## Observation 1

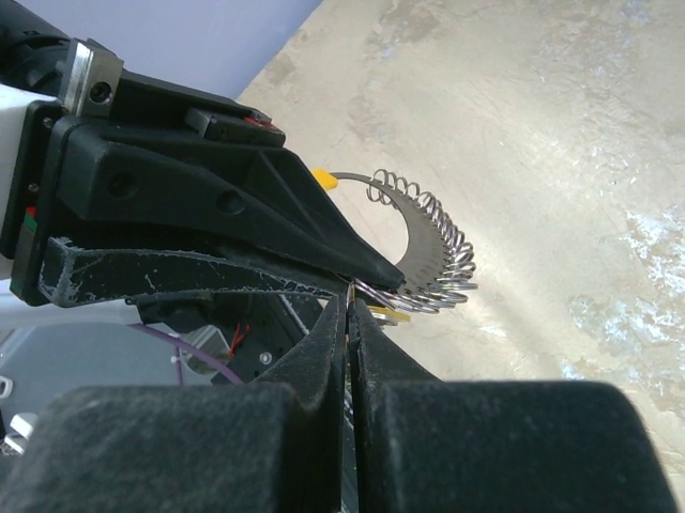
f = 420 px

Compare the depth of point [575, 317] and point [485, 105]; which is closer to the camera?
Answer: Point [575, 317].
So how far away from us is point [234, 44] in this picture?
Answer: Approx. 57.9 centimetres.
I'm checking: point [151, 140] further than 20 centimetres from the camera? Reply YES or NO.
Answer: NO.
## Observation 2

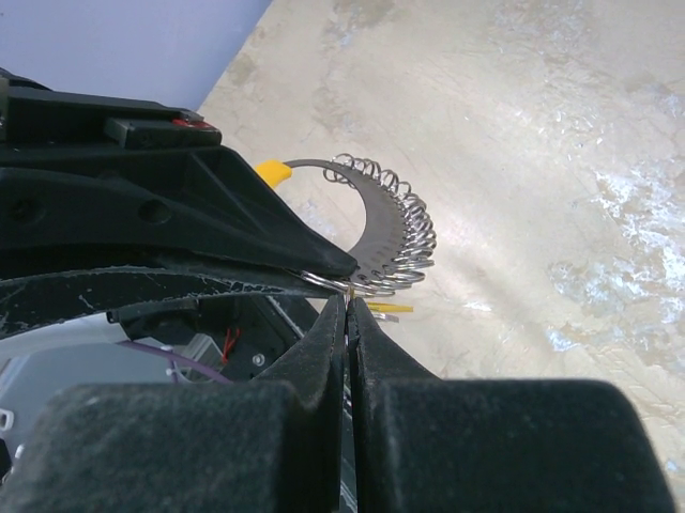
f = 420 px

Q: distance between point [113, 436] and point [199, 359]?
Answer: Approx. 50.1 centimetres.
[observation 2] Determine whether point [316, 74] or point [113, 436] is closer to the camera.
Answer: Point [113, 436].
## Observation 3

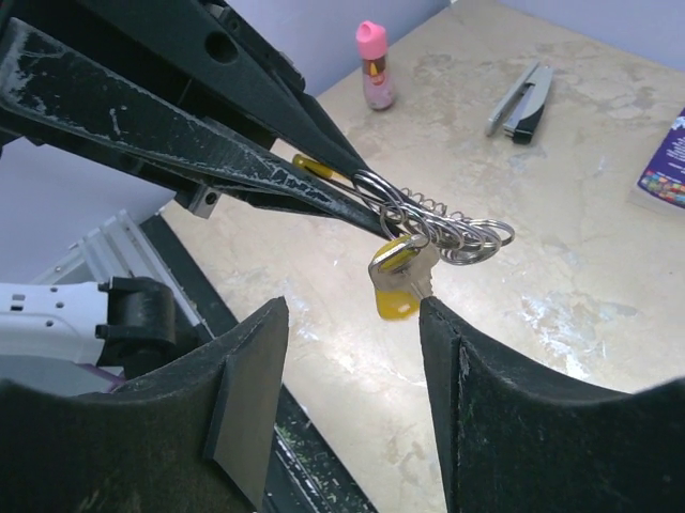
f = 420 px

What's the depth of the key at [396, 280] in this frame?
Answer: Approx. 14.5 centimetres.
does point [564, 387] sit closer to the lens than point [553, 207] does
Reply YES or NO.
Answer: YES.
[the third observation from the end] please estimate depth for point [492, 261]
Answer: Approx. 39.3 centimetres.
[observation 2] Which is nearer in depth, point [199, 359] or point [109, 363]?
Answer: Point [199, 359].
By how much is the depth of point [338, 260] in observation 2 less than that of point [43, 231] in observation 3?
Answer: 43.3 centimetres.
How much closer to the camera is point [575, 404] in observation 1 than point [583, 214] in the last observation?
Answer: 48.1 centimetres.
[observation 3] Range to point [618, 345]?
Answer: Approx. 43.0 centimetres.
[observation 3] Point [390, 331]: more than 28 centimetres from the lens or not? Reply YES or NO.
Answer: YES.
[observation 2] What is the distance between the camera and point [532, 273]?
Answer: Approx. 36.3 centimetres.
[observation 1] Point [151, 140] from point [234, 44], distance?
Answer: Approx. 54.1 centimetres.
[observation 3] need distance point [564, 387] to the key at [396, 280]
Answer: Approx. 8.0 centimetres.
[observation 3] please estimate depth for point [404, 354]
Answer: Approx. 47.1 centimetres.
